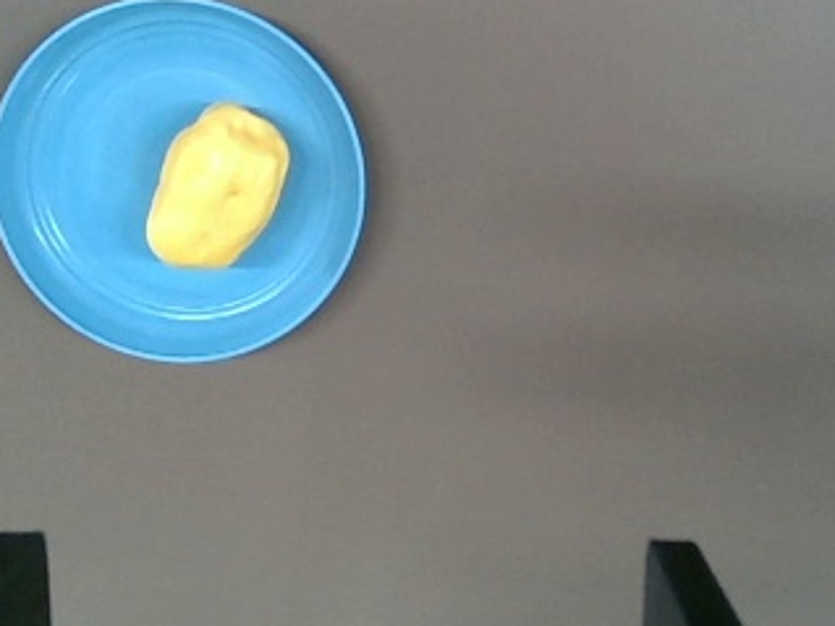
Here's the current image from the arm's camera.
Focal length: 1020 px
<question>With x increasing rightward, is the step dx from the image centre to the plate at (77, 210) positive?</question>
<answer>No</answer>
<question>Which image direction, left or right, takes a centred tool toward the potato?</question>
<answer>Left</answer>
